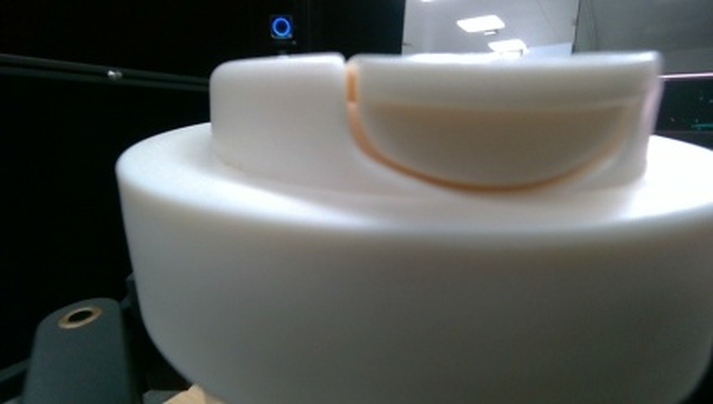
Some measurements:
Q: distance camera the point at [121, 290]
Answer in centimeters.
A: Somewhere near 97.6 centimeters.
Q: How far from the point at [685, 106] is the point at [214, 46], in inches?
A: Somewhere around 70.6 inches.
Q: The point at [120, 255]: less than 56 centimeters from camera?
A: nope
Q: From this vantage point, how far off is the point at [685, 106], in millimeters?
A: Maybe 1467 millimeters.
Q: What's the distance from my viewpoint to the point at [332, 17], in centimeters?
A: It's roughly 118.1 centimeters from the lens.
